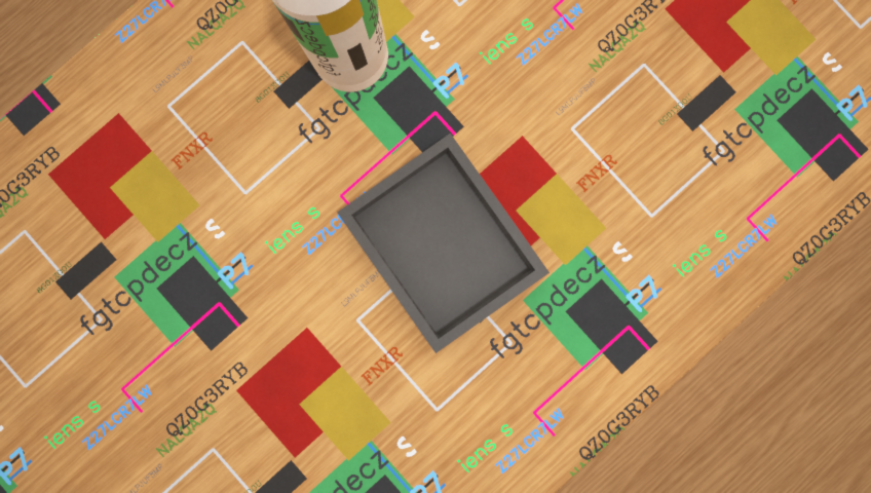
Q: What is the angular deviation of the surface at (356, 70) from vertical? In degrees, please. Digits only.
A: 0
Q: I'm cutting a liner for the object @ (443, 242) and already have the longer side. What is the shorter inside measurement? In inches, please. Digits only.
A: 4
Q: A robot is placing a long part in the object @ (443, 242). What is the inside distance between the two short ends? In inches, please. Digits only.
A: 5
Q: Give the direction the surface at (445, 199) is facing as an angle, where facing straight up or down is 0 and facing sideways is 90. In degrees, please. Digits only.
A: 0
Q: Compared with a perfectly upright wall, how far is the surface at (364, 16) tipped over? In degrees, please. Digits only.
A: 0
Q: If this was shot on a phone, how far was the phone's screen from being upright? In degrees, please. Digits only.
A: 88
